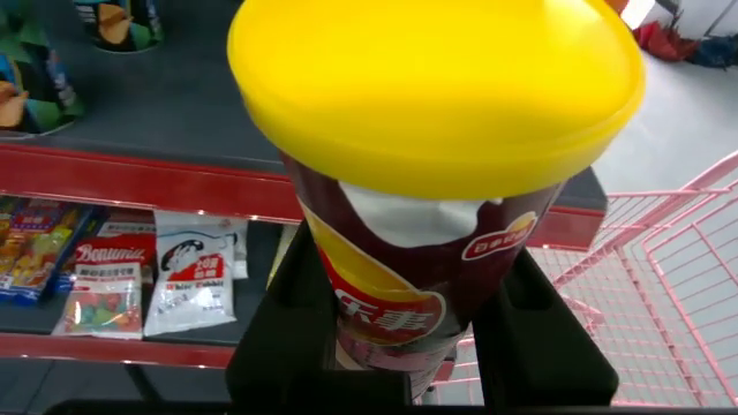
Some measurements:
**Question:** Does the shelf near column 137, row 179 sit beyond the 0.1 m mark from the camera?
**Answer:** yes

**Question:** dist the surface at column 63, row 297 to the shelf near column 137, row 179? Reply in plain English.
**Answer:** The actual distance between the surface at column 63, row 297 and the shelf near column 137, row 179 is close to 0.492 m.

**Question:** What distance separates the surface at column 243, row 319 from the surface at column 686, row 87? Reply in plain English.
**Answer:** The real-world distance between the surface at column 243, row 319 and the surface at column 686, row 87 is approximately 3.342 m.

